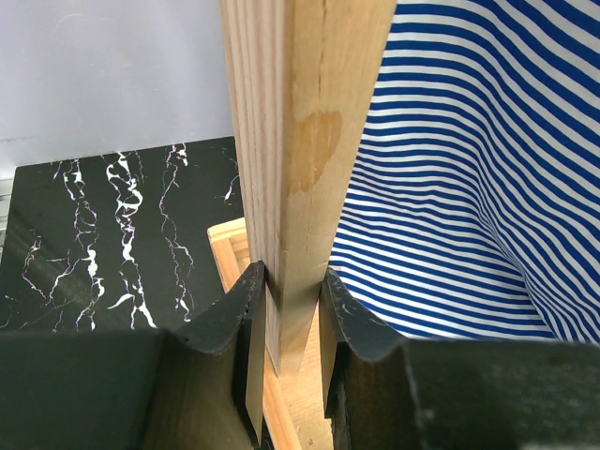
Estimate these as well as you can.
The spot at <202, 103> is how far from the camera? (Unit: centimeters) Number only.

40

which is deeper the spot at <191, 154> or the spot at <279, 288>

spot at <191, 154>

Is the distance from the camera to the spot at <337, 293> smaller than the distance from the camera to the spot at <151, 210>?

yes

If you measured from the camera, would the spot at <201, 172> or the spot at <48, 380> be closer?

spot at <48, 380>

